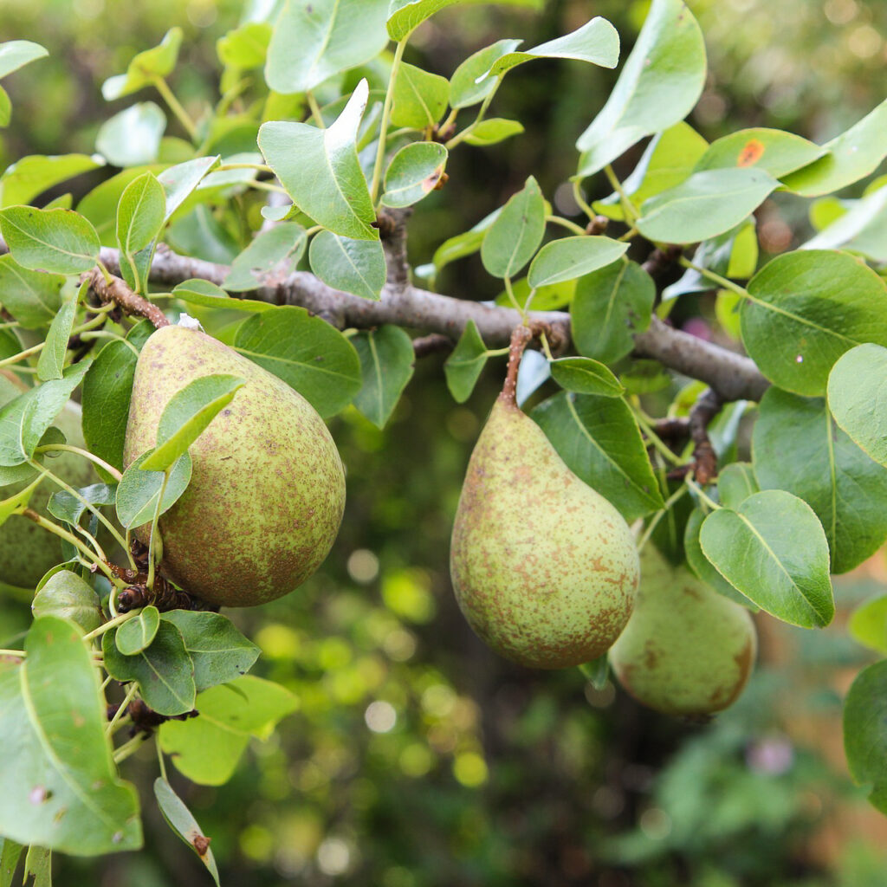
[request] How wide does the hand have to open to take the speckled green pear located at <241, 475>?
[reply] 0.072 m
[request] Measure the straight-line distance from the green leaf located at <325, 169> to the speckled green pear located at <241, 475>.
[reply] 0.103 m
